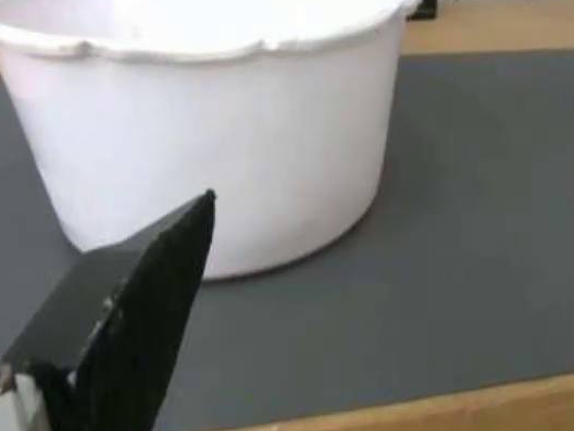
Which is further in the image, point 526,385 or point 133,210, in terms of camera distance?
point 133,210

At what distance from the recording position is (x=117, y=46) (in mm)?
224

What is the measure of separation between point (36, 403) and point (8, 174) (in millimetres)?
341

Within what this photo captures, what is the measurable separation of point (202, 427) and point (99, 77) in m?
0.116

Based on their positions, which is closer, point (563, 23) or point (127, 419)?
point (127, 419)

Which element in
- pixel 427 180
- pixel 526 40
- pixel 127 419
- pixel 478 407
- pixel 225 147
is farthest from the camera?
pixel 526 40

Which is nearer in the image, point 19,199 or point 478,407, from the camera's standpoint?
point 478,407

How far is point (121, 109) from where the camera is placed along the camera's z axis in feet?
0.789

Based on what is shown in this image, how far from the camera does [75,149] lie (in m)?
0.263

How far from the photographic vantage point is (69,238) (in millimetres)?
318

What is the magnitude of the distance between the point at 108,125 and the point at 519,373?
0.639 feet

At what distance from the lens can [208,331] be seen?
0.249 meters

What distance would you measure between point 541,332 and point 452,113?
233 mm

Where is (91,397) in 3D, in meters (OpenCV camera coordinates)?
(-0.030, 0.021, 0.088)

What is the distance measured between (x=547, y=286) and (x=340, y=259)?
4.23 inches

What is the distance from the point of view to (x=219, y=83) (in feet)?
0.759

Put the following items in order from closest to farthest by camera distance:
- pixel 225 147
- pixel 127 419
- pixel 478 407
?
pixel 127 419
pixel 478 407
pixel 225 147

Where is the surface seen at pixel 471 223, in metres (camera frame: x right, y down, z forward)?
(0.109, 0.003, 0.300)

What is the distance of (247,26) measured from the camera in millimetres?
412

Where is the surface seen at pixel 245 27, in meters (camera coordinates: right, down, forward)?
(-0.029, -0.106, 0.412)

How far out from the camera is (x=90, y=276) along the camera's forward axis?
10.3 cm

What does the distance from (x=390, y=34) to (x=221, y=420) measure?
16.4cm

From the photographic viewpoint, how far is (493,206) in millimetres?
313
